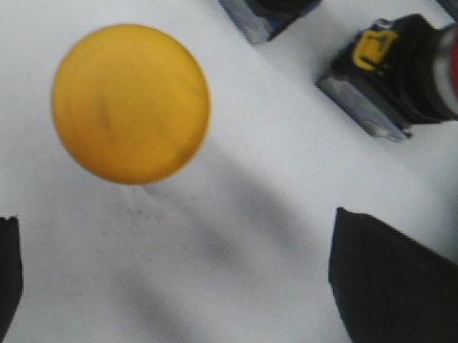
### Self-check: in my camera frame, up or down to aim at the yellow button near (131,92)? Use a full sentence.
In image space, the end effector points at the yellow button near (131,92) after moving up.

